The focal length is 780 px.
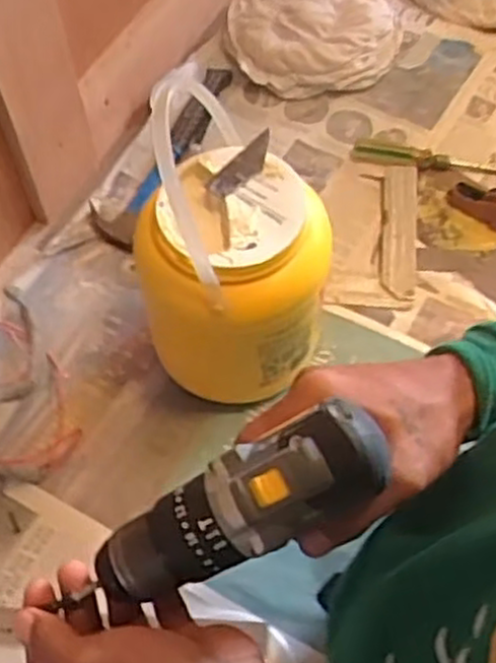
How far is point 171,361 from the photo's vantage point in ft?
2.173

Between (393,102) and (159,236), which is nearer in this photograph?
(159,236)

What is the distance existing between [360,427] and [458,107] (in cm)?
60.9

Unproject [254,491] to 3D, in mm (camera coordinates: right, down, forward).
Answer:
(3, 75, 366)

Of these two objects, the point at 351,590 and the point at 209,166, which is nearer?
the point at 351,590

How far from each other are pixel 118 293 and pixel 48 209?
129mm

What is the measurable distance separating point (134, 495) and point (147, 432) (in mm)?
62

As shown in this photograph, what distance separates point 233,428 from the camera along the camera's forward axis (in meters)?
0.719

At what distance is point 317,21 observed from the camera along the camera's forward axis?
2.911 feet

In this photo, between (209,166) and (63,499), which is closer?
(209,166)

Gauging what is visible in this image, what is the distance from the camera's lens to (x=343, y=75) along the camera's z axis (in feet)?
2.836

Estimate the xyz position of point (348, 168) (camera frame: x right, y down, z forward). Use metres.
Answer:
(0.107, -0.176, 0.841)

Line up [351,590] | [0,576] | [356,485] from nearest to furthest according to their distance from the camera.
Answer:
[356,485], [351,590], [0,576]

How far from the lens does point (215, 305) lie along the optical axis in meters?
0.567

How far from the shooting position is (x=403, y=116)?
0.865m

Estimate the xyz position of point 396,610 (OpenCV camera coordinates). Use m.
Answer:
(0.074, 0.139, 0.391)

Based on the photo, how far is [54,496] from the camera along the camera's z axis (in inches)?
27.20

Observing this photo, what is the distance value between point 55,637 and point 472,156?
0.653 metres

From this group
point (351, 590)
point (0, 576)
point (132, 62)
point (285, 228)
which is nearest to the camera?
point (351, 590)

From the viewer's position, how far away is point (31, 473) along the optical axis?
696 millimetres

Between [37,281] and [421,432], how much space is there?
0.511 m

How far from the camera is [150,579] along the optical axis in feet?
1.289

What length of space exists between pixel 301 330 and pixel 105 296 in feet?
0.820
